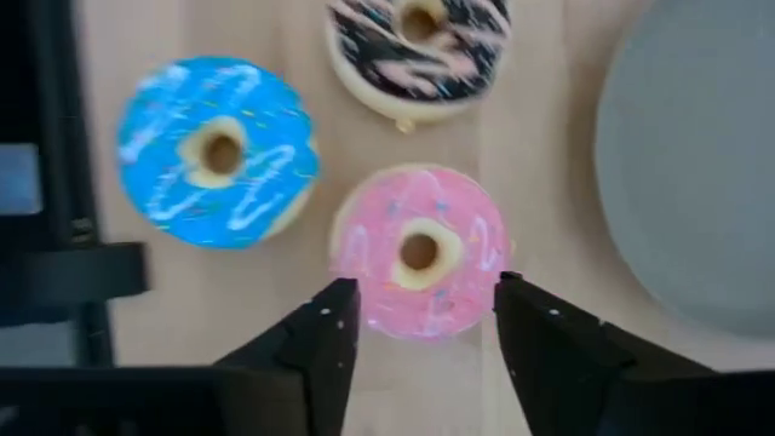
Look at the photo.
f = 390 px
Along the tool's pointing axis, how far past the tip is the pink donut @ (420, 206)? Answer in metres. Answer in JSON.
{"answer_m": 0.070}

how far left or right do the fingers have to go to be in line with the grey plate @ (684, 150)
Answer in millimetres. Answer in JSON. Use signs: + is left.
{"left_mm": -149}

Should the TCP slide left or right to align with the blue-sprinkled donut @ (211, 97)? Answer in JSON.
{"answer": "left"}

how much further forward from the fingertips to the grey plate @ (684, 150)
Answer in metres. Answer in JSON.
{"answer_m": 0.114}

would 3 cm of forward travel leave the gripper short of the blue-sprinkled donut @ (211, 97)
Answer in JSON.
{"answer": true}

